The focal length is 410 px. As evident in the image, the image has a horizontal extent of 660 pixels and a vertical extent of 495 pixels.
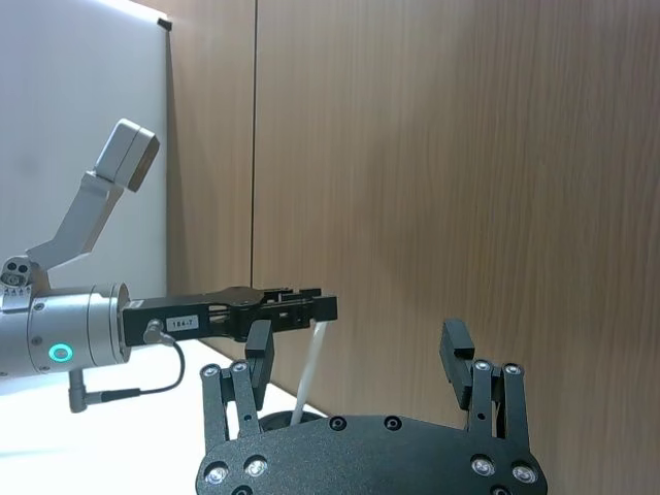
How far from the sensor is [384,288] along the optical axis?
487mm

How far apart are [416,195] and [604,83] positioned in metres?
0.195

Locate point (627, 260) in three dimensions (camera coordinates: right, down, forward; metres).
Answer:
(0.227, 0.010, 0.308)

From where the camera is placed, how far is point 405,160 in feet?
1.505

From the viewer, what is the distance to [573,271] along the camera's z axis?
33.6cm

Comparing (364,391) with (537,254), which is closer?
(537,254)

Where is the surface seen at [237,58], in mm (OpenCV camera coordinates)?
(-161, -329, 705)

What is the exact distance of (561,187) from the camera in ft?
1.122

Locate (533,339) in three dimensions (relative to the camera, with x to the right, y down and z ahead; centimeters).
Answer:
(18.2, 8.3, 36.3)

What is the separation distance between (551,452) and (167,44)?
1.010 meters

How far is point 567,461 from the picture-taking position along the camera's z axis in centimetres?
34.8

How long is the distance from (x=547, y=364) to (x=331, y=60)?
43.9 centimetres

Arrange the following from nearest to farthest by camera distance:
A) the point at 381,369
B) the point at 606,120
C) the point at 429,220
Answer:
the point at 606,120 → the point at 429,220 → the point at 381,369

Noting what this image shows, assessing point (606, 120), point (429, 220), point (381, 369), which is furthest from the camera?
point (381, 369)

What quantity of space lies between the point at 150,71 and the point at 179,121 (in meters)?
0.132

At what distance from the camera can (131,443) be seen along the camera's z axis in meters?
0.484

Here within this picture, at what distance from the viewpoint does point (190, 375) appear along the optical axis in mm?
689

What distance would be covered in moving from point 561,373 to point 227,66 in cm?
69.4

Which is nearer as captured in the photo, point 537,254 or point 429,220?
point 537,254

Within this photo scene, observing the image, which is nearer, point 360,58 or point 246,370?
point 246,370

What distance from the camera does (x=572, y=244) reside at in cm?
33.6

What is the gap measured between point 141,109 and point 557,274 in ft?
2.866

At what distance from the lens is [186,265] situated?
892 mm
